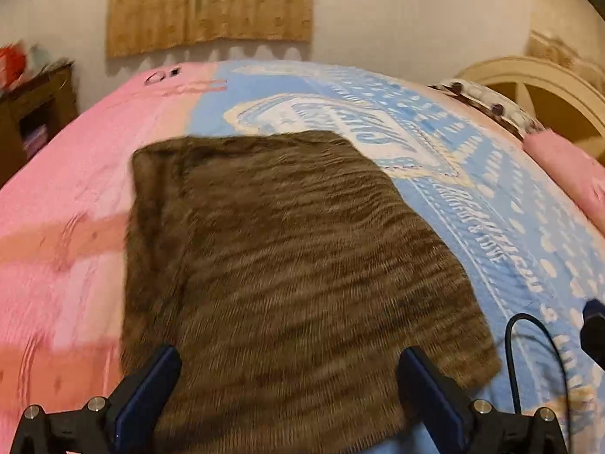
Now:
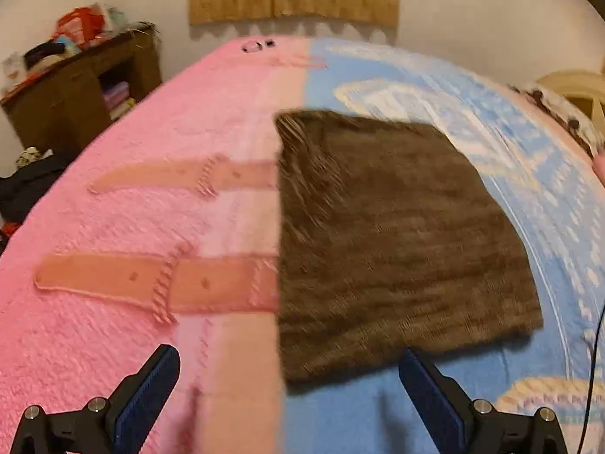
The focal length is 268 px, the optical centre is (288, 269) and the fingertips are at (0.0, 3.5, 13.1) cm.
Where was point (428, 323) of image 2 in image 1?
[320, 421]
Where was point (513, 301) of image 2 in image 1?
[454, 352]
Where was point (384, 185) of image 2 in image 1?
[253, 226]
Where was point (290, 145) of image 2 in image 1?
[136, 192]
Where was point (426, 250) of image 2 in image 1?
[311, 311]
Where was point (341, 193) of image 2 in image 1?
[191, 254]
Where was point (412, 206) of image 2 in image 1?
[292, 250]
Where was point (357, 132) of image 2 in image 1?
[228, 157]
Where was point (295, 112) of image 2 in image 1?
[151, 147]
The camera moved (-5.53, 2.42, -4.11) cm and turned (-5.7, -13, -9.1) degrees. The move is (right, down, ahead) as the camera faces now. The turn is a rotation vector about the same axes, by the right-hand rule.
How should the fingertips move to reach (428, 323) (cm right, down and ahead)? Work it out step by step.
In image 1: (320, 421)
Lens distortion: too large to triangulate
Estimated depth ≈ 14.1 cm
Right of the camera ≈ 8.3 cm
Down from the camera ≈ 3.2 cm
Offset = (right, down, depth) - fingertips = (8.3, 3.2, 14.1) - (0.0, 3.5, 13.1) = (8.3, -0.3, 1.0) cm
Between the fingers? no
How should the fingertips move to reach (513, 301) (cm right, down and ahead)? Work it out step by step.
In image 1: (454, 352)
Lens distortion: too large to triangulate
Estimated depth ≈ 13.6 cm
Right of the camera ≈ 15.6 cm
Down from the camera ≈ 2.2 cm
Offset = (right, down, depth) - fingertips = (15.6, 2.2, 13.6) - (0.0, 3.5, 13.1) = (15.6, -1.3, 0.5) cm
Between the fingers? no
